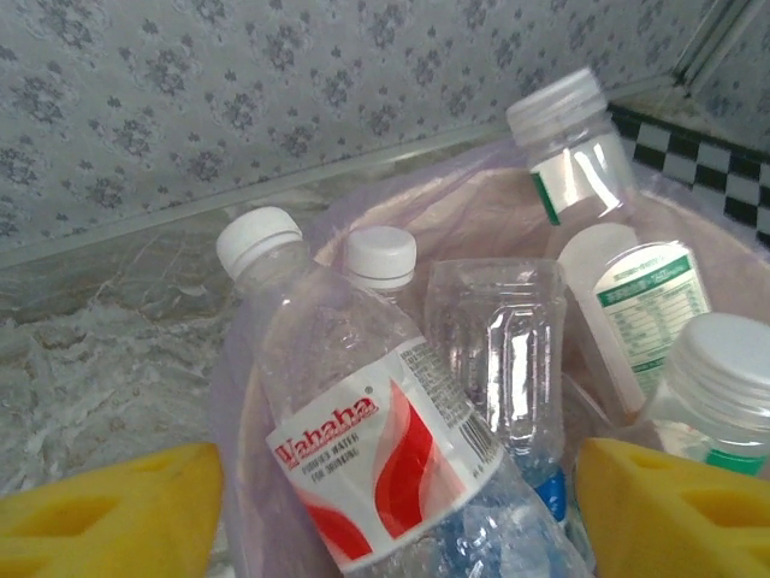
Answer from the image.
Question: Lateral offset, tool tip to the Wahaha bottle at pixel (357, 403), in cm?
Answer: left 1.1 cm

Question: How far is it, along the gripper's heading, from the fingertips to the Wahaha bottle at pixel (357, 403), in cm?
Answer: around 4.1 cm

